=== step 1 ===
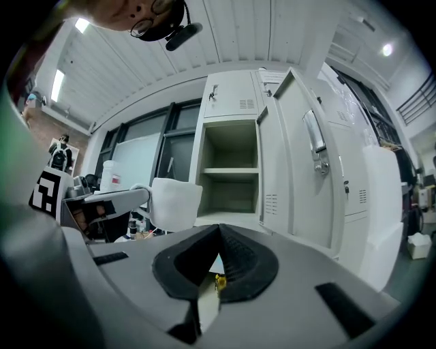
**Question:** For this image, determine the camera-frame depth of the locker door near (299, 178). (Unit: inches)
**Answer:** 7.6

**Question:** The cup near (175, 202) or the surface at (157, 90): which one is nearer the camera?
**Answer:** cup near (175, 202)

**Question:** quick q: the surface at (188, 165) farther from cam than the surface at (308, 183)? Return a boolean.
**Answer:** True

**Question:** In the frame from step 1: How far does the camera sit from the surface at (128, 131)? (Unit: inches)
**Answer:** 77.7

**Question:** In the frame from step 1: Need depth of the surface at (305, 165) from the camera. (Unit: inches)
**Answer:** 7.0

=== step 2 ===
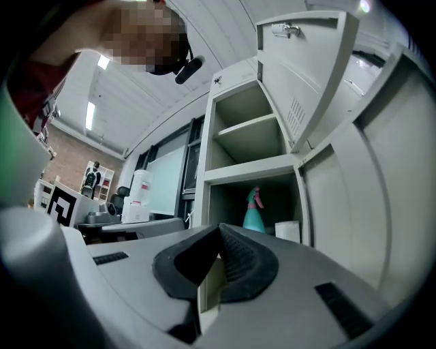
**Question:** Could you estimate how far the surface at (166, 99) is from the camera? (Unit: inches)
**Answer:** 70.1

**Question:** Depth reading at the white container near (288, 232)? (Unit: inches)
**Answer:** 8.5

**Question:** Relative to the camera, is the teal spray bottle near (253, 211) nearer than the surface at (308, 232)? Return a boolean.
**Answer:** False

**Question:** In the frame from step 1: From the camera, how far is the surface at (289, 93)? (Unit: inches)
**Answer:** 8.3

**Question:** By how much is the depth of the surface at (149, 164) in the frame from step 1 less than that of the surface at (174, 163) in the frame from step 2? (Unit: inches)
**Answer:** 15.6

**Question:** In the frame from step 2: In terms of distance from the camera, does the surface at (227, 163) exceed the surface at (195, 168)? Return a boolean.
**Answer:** False

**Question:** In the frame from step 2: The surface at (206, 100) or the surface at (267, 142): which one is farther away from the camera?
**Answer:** surface at (206, 100)

